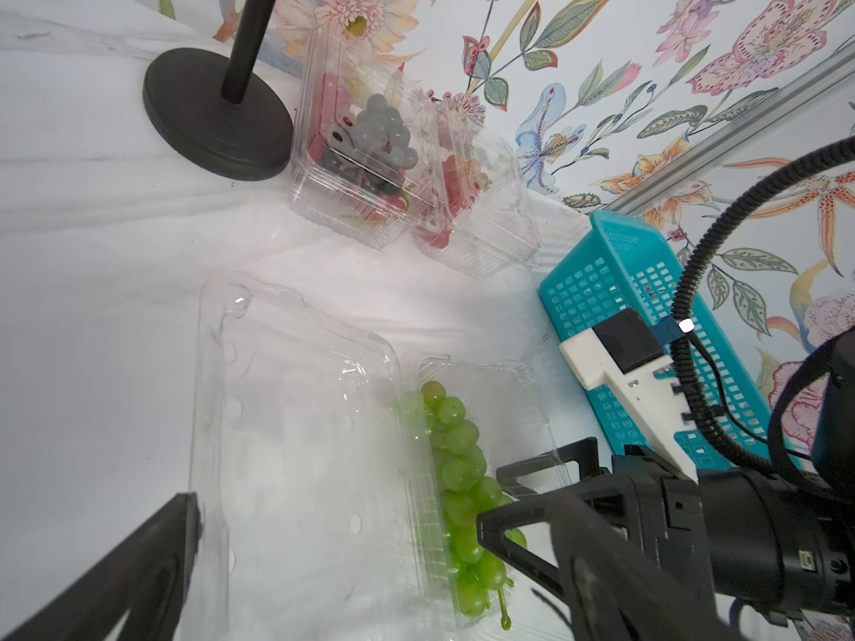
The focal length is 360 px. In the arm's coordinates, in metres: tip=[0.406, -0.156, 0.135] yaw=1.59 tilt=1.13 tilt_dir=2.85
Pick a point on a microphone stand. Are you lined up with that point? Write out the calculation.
Microphone stand: at (219, 127)
Spot straight below the gripper: (243, 535)
Gap right in the image: about -0.072 m
Gap up in the image: about 0.239 m
Image right, in the arm's axes = (cos(yaw), sin(yaw)) = (cos(1.59), sin(1.59)) = (-0.019, 1.000)
Image up, in the arm's axes = (-sin(yaw), cos(yaw)) = (-1.000, -0.019)
Move = gap right * image right + gap up * image up = -0.072 * (-0.019, 1.000) + 0.239 * (-1.000, -0.019) = (-0.238, -0.077) m
New position = tip + move = (0.406, -0.156) + (-0.238, -0.077) = (0.168, -0.233) m
Length of the move = sqrt((-0.238)^2 + (-0.077)^2) = 0.250 m
Lined up (within 0.02 m)? 0.250 >= 0.02, so no
